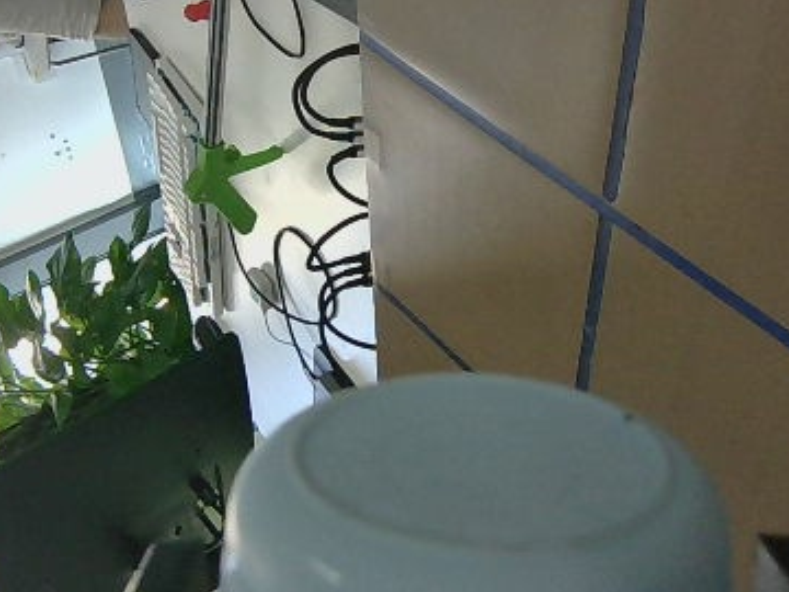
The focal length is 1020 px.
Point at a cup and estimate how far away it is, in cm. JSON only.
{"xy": [478, 579], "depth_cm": 10.2}
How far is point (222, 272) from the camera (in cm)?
145.6
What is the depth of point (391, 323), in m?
0.877
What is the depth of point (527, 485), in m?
0.117
